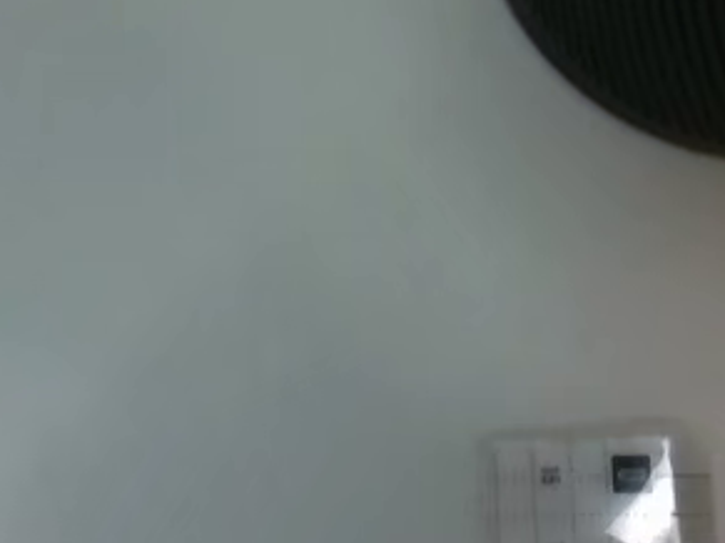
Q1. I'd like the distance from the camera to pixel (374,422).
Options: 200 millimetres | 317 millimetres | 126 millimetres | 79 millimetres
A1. 200 millimetres

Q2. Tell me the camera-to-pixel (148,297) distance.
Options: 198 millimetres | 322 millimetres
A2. 198 millimetres

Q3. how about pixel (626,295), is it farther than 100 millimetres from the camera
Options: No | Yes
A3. Yes

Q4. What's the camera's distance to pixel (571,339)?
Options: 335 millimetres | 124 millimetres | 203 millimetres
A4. 203 millimetres

